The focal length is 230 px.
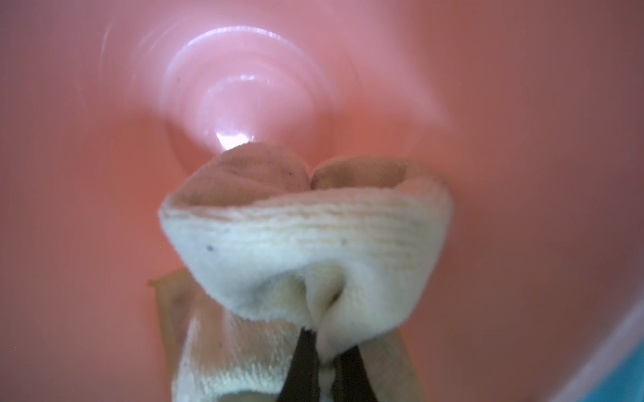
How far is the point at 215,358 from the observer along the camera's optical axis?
0.276ft

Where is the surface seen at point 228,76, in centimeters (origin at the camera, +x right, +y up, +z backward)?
(-5.1, 6.1, -12.1)

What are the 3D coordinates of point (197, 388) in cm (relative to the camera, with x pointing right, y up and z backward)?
(-4.7, -6.6, -8.4)

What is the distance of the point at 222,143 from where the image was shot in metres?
0.132

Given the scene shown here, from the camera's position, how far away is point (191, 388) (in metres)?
0.085

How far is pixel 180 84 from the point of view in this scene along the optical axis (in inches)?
4.59

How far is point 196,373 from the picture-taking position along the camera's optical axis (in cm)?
8.5

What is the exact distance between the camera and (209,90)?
0.122 m

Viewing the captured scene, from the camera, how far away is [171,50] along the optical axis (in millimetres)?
107

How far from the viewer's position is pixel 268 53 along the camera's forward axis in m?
0.117

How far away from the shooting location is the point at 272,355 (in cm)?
7.9

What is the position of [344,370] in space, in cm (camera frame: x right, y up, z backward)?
(0.5, -4.5, -6.3)

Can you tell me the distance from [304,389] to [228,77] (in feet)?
0.432
